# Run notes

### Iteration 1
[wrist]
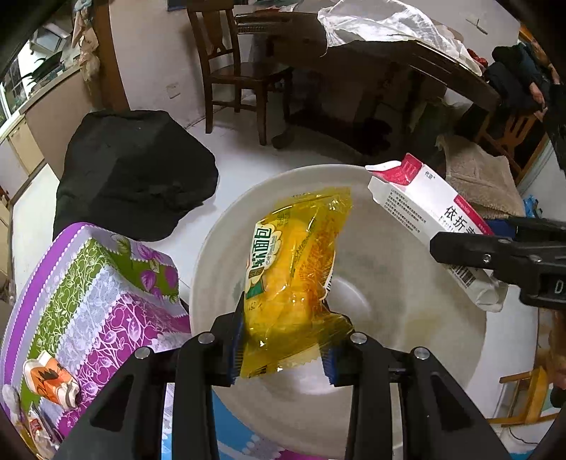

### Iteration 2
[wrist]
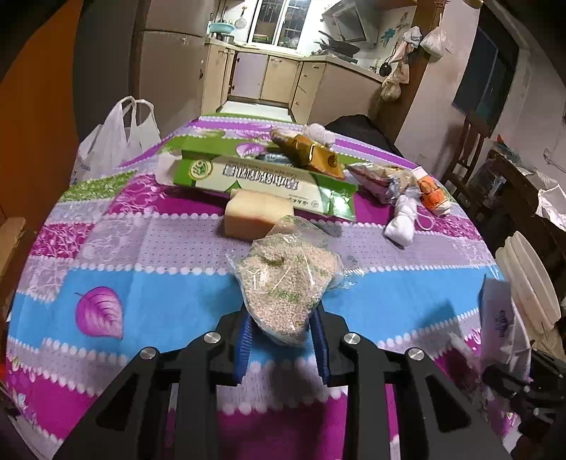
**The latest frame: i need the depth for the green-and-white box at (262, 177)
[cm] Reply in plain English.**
That's 17.6 centimeters.


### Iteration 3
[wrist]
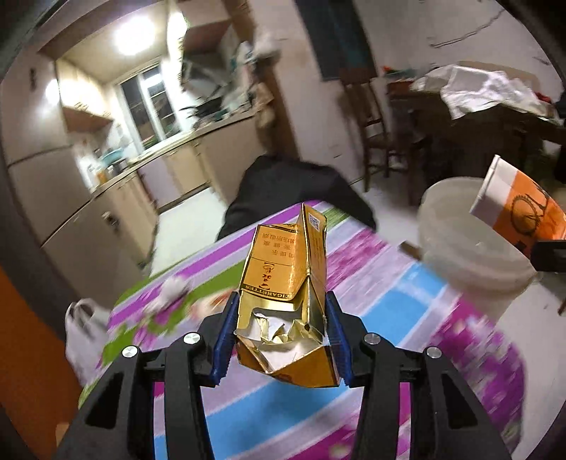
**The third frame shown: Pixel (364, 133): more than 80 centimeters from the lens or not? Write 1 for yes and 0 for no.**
1

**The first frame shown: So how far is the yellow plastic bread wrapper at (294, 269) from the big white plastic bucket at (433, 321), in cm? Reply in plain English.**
Roughly 21.0 centimeters.

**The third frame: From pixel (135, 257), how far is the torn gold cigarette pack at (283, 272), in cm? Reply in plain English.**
That's roughly 178.2 centimeters.

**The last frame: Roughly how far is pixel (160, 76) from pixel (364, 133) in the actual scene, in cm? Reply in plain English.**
Around 311.4 centimeters, point to point.

